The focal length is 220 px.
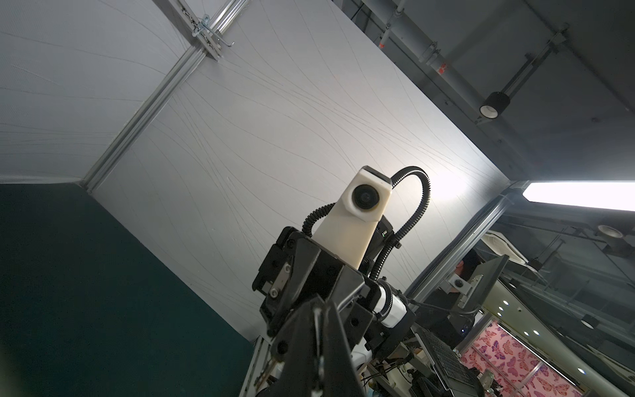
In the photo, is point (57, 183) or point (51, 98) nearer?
point (51, 98)

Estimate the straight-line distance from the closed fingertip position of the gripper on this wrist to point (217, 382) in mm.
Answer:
619

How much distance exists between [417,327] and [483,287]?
231 millimetres

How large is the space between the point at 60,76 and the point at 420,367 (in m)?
1.25

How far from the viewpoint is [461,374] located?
71.9 cm

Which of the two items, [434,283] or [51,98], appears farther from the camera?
[434,283]

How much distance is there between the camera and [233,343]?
2.133ft

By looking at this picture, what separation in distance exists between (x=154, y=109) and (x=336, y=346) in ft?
2.88

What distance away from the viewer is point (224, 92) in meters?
0.73

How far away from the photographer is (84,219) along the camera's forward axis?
60.2cm

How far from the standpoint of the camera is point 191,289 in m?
0.75

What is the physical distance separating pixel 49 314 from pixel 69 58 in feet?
1.57

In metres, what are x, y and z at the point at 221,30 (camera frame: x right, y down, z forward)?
(-0.293, -0.474, 0.704)

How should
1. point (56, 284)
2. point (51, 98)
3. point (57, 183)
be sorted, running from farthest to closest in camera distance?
point (57, 183) → point (51, 98) → point (56, 284)

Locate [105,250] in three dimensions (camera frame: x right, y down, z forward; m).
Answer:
(-0.540, 0.147, 0.578)

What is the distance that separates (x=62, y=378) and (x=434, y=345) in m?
0.86

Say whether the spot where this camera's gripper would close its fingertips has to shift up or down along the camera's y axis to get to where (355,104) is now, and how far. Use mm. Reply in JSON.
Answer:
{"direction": "up", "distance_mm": 315}

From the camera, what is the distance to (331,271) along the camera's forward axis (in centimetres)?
18.9

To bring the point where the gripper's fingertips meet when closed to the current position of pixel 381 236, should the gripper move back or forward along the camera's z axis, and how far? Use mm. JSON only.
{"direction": "forward", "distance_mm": 173}

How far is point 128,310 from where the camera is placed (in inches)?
19.94

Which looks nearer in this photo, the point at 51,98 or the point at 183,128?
the point at 51,98

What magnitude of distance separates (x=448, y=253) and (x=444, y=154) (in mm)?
303

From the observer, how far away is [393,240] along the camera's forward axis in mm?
278

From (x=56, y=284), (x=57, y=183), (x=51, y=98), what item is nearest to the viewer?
(x=56, y=284)

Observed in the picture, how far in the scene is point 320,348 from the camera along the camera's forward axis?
0.266ft

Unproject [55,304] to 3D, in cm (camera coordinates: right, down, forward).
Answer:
(-48.5, 20.2, 41.7)

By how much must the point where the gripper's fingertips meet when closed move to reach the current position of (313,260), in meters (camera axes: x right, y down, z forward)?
(0.000, -0.001, 0.078)
